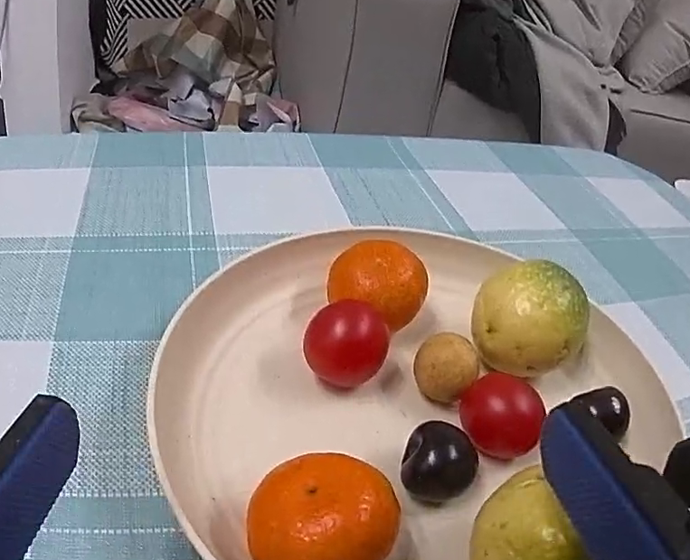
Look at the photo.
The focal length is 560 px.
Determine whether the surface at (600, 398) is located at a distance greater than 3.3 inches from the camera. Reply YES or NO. YES.
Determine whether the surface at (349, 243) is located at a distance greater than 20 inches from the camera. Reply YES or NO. NO.
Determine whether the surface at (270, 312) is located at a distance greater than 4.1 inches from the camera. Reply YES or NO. YES.
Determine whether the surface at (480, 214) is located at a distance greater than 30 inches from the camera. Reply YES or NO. NO.
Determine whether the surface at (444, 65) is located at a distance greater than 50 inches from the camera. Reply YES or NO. NO.
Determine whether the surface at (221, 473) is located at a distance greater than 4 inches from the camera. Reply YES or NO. YES.
